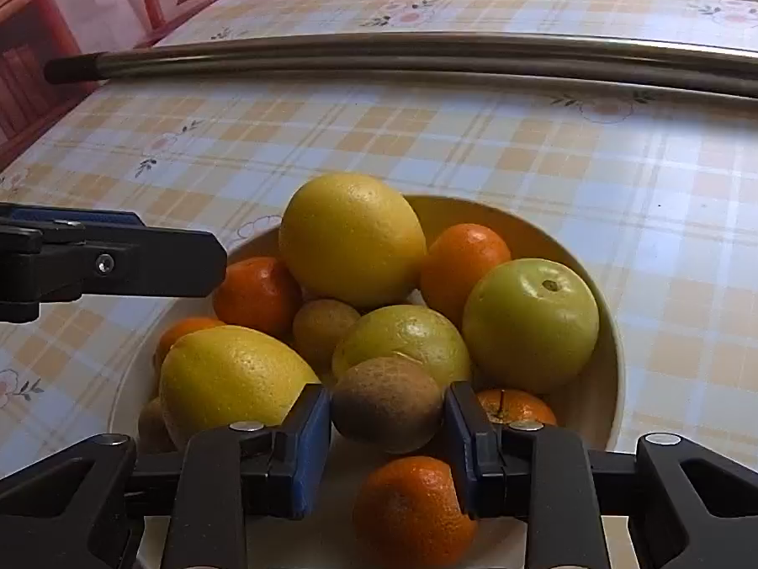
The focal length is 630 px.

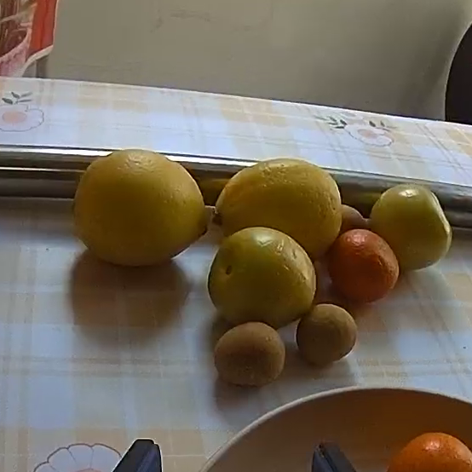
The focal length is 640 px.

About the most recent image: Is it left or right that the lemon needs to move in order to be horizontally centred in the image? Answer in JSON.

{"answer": "right"}

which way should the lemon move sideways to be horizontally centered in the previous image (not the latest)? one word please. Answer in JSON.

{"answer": "right"}

